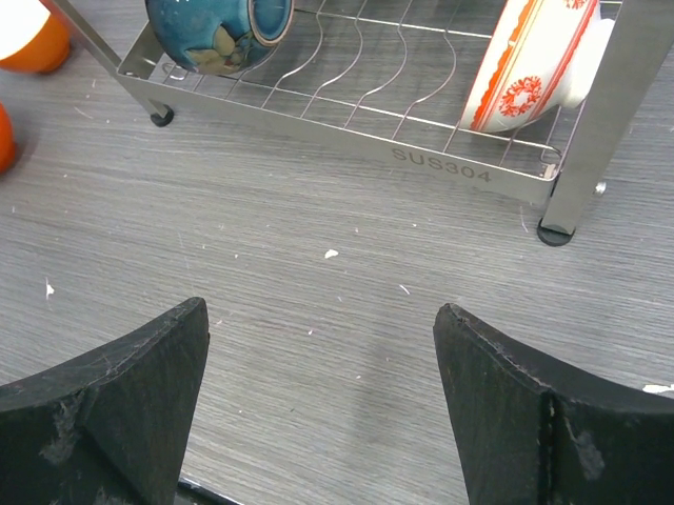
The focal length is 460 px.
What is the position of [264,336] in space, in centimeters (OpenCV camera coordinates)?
(-5.5, 6.4, 34.8)

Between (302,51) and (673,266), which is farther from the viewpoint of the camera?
(302,51)

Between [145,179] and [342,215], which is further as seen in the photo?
[145,179]

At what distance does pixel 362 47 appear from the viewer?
41.8 centimetres

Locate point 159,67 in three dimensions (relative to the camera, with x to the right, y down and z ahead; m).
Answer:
(-0.191, -0.199, 0.487)

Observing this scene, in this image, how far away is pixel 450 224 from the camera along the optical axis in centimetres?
33.9

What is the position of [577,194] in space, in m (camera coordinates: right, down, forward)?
(0.136, -0.033, 0.258)

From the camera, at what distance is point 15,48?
0.484 m

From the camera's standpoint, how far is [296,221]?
0.376 meters

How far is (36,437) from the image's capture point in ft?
0.199

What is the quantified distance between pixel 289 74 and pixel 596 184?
292 millimetres

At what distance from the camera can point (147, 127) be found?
462 millimetres

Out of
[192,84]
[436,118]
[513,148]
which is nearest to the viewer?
[513,148]

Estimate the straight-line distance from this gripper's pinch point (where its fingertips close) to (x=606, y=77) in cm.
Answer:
14.4

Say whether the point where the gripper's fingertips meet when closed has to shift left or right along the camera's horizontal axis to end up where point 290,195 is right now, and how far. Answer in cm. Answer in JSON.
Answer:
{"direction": "left", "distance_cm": 3.4}

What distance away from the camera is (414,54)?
39.9cm

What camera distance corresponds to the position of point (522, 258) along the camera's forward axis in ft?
1.037

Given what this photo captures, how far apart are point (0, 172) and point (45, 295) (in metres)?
0.179

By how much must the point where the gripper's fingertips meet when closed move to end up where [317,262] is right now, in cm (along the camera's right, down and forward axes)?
(-1.0, -1.2, 20.8)

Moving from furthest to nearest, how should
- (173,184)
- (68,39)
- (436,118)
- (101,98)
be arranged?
(68,39) → (101,98) → (173,184) → (436,118)

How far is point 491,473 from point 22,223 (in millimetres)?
521

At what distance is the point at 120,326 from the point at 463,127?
31.8cm

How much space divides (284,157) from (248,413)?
0.215 meters

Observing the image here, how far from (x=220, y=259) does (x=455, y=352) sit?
0.290 meters

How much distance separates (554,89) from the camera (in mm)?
247

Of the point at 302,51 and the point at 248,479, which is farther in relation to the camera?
the point at 302,51

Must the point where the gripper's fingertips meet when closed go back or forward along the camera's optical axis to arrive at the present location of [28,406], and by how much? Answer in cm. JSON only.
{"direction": "back", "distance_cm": 8.7}
